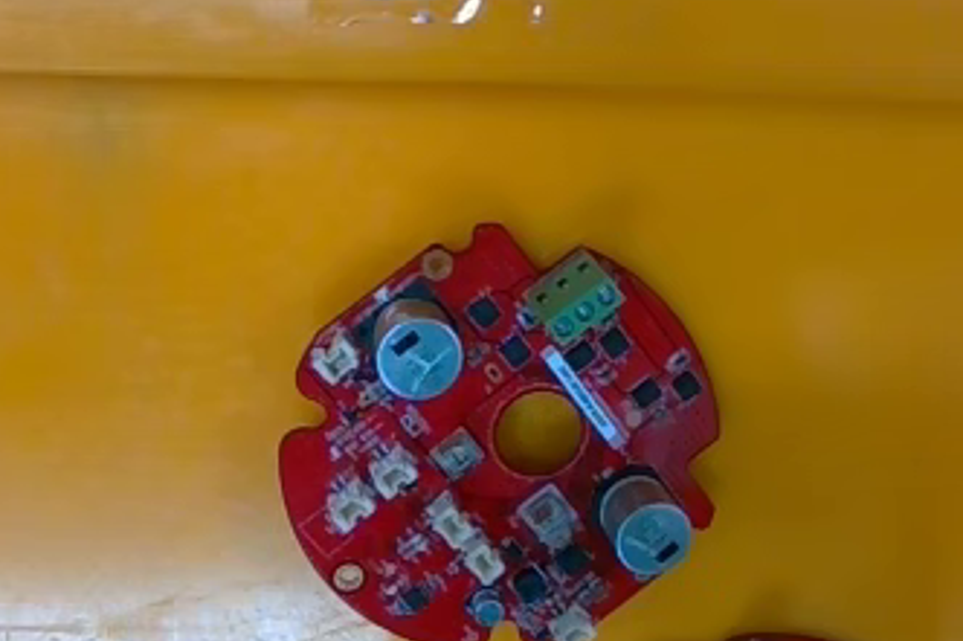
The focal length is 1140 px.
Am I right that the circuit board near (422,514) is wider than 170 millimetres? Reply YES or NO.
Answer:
NO
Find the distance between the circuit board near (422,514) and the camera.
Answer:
Approx. 236 millimetres
